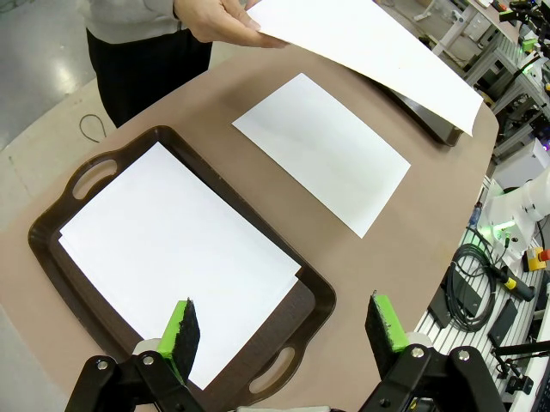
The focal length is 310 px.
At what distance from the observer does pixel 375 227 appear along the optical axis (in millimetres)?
516

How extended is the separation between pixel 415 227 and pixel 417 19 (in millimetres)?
3172

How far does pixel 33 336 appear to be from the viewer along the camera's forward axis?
1.062 ft

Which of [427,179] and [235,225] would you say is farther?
[427,179]

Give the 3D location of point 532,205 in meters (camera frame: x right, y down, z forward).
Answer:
(0.707, -0.006, 0.632)

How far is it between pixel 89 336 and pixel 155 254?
0.156m

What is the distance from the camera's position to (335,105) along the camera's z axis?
59.6cm

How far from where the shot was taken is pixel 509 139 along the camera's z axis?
1.796 meters

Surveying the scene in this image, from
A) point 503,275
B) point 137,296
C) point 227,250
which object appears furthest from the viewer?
point 503,275

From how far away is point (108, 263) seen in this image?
389mm

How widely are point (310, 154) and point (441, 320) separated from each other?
0.500m

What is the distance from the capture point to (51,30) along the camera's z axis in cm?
160.4

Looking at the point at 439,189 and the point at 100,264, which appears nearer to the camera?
the point at 100,264

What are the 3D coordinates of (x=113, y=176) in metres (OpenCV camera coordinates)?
(-0.246, -0.048, 0.434)

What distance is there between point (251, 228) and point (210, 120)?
8.08 inches

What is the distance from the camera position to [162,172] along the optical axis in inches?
17.92

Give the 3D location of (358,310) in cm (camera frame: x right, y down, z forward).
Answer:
(13.5, 16.1, 45.6)

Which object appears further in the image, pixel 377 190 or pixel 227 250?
pixel 377 190

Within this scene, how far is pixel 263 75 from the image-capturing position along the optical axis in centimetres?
58.2

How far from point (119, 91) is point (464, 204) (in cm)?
84.1

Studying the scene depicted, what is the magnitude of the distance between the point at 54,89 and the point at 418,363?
2.062 m

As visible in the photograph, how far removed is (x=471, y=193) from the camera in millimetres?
614

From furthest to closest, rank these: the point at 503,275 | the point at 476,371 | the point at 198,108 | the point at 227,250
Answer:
the point at 503,275
the point at 198,108
the point at 227,250
the point at 476,371
